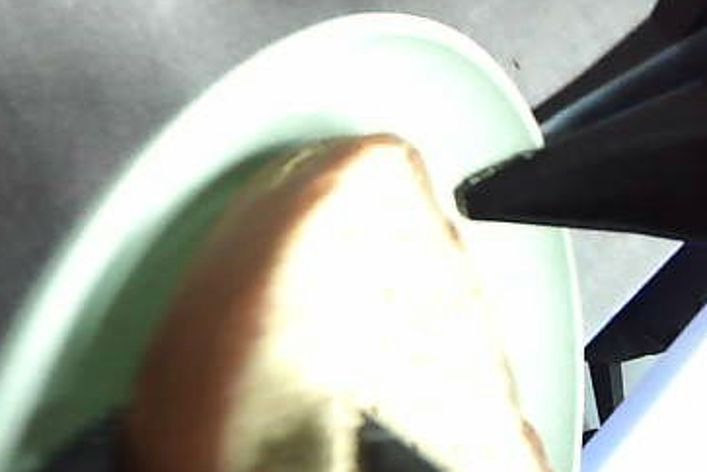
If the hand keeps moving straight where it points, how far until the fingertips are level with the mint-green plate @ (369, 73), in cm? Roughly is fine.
About 4 cm.
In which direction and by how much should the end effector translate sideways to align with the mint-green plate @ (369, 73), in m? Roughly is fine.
It comes to 0.02 m right.
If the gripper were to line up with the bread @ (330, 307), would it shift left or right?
Going by the photo, right.
